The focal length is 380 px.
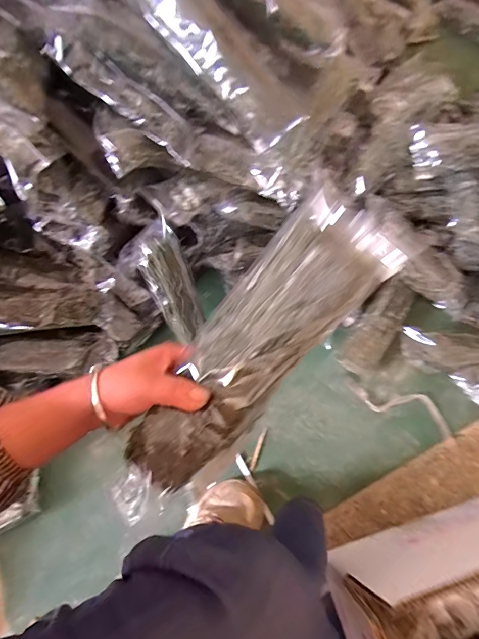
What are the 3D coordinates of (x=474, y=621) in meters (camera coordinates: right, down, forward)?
(0.213, 0.273, 0.341)

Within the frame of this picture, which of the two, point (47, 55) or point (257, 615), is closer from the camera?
point (257, 615)

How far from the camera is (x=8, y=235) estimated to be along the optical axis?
2.168ft

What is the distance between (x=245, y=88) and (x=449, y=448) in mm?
680

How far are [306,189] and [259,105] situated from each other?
0.149 meters

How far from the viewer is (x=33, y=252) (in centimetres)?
65.3

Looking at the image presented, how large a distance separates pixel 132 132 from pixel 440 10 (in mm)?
1158

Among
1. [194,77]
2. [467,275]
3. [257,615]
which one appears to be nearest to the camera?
[257,615]

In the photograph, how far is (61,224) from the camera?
62.5 centimetres

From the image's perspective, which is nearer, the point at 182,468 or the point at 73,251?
the point at 182,468

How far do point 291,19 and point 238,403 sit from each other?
1.988ft

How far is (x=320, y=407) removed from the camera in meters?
0.690

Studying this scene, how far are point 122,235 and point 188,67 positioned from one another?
285 mm

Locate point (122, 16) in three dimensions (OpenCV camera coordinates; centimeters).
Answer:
(-16.8, -43.2, 53.7)

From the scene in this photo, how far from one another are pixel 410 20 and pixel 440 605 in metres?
1.353

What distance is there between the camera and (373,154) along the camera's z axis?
0.682m

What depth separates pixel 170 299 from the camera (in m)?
0.653

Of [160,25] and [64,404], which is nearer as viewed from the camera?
[64,404]

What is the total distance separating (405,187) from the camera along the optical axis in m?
0.731

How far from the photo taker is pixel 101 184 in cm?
65.2

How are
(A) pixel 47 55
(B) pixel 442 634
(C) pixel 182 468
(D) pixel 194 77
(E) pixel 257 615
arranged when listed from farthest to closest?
(D) pixel 194 77 → (A) pixel 47 55 → (B) pixel 442 634 → (C) pixel 182 468 → (E) pixel 257 615

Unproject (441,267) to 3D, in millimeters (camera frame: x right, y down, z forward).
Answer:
(380, -97, 705)

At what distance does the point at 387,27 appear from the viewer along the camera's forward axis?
956mm
